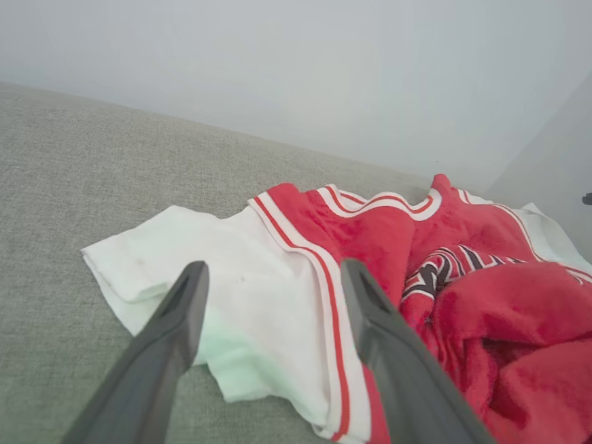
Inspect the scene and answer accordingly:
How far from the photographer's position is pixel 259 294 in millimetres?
163

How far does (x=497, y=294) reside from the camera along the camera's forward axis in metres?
0.169

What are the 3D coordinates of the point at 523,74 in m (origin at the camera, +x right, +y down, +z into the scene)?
(0.366, -0.237, 0.532)

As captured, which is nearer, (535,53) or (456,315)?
(456,315)

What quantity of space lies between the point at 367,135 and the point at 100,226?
46.1cm

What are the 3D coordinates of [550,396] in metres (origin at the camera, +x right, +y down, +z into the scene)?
(0.103, 0.071, 0.136)

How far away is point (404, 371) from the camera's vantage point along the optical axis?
0.069 m

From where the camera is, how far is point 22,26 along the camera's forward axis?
0.335m

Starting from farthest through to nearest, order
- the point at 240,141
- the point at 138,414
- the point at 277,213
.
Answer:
the point at 240,141, the point at 277,213, the point at 138,414

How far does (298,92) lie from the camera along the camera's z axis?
0.469 metres

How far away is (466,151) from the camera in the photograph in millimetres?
632

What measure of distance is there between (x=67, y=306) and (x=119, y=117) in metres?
0.176

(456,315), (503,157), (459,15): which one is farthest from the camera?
(503,157)

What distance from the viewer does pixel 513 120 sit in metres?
0.600

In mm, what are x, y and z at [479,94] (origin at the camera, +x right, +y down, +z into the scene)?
(299, -208, 543)

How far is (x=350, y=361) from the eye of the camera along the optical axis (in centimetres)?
14.7

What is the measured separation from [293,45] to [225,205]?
0.299m

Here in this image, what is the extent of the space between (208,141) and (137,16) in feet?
0.706

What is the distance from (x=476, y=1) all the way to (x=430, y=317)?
18.03 inches

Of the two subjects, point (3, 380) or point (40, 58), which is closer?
point (3, 380)

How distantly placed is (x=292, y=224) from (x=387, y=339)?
0.456ft

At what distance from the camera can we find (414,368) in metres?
0.068
